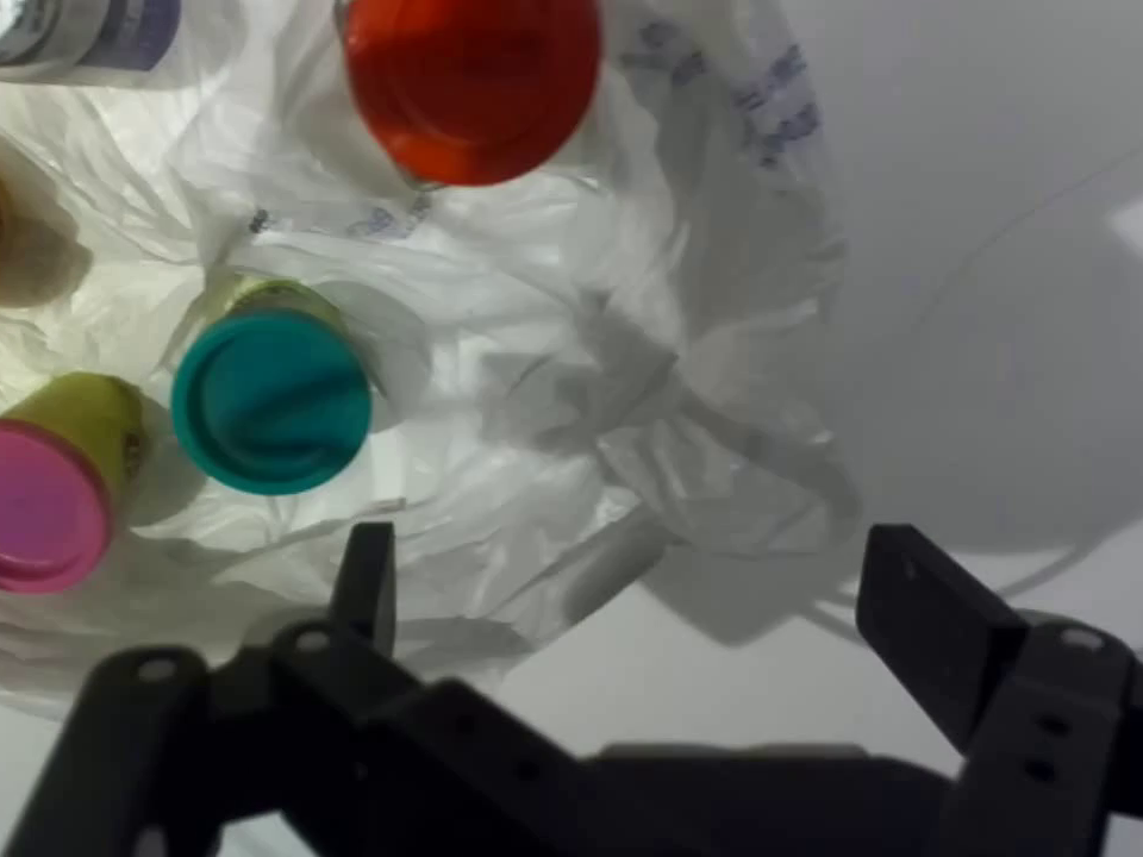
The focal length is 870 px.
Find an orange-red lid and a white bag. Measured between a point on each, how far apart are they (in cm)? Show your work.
Orange-red lid: pixel (470, 69), depth ≈ 14.9 cm
White bag: pixel (582, 301), depth ≈ 27.0 cm
Gap across the image ≈ 4.1 cm
Depth gap = 27.0 − 14.9 = 12.1 cm
Distance = √(gap across the image² + depth gap²) = √(4.1² + 12.1²) = 12.8 cm
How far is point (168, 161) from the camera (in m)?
0.237
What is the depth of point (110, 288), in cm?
26.0
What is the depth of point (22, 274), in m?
0.258
